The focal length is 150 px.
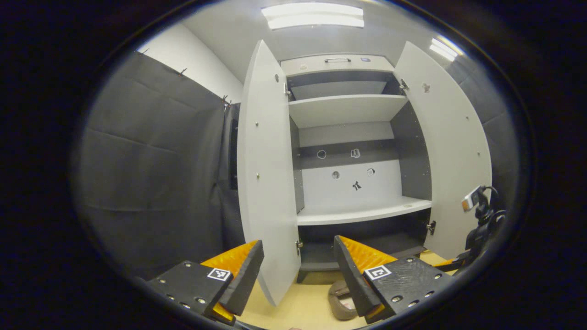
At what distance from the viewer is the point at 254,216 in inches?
7.90

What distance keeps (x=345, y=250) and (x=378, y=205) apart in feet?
1.722

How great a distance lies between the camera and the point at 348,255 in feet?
0.329

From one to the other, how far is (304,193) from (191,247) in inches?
33.24

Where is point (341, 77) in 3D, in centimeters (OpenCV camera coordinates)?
(22.8, -47.7, 54.1)

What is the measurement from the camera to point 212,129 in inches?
37.07

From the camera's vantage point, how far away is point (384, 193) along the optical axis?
584mm

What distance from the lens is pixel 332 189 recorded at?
2.154 ft

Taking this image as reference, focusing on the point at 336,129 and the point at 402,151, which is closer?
the point at 402,151

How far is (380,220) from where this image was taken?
55.2 centimetres

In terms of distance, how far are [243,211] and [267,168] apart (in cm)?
11.3

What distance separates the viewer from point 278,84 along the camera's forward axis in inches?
16.70

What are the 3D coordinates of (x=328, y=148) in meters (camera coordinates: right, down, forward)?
(0.168, -0.101, 0.687)

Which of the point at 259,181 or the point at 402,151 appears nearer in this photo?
the point at 259,181

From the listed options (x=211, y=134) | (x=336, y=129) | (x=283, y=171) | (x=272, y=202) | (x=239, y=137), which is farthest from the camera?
(x=211, y=134)

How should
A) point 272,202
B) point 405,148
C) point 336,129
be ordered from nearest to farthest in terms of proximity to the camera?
point 272,202, point 405,148, point 336,129

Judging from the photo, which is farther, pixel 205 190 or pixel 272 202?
pixel 205 190

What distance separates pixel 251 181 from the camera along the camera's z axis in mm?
209

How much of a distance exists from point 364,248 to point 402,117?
66.3 centimetres

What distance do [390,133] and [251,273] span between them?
2.622ft

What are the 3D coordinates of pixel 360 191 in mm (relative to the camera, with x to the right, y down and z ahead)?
(312, 130, 620)

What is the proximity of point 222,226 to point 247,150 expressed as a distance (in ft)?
2.607

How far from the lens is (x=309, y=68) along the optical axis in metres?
0.531
